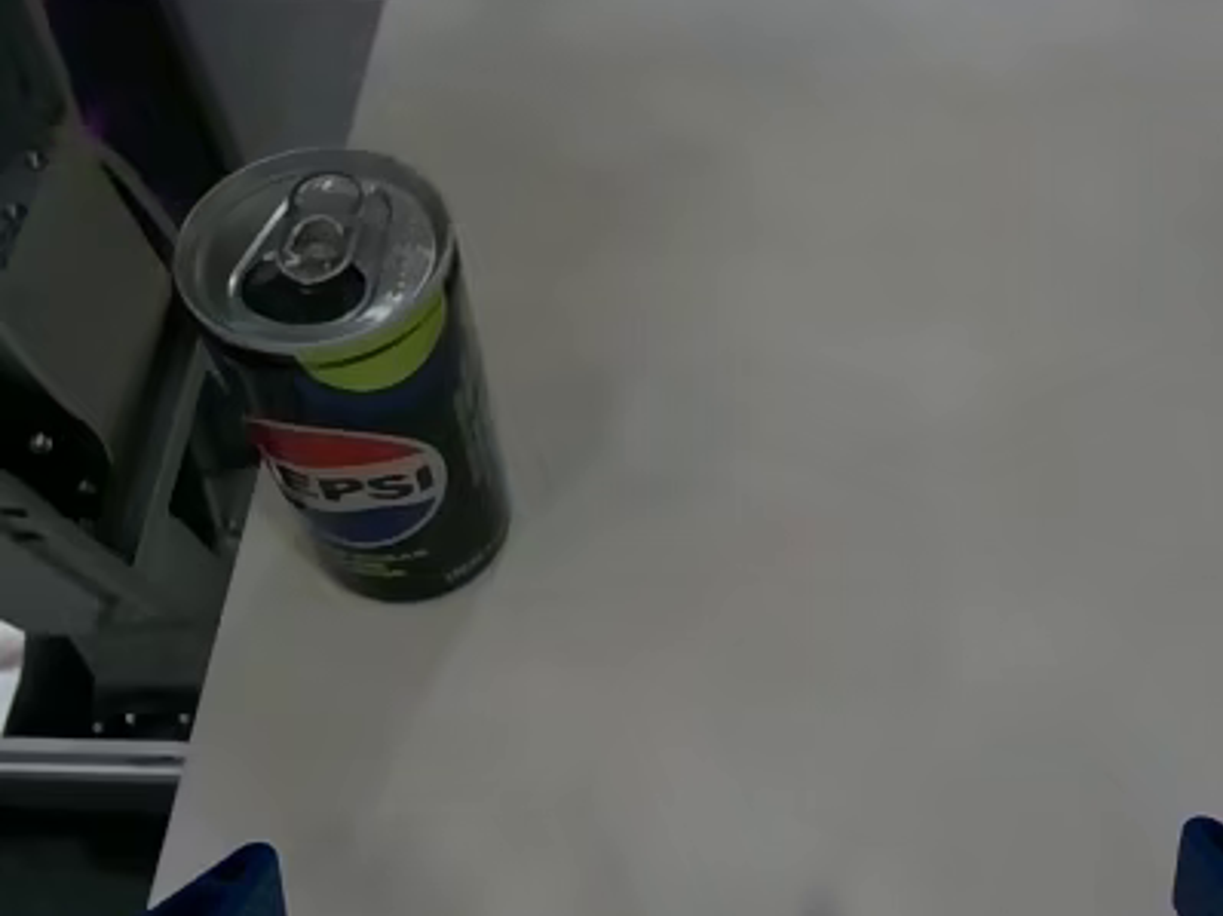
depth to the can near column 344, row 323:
21.5cm
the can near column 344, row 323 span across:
4.7cm
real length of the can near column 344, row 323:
10.5cm
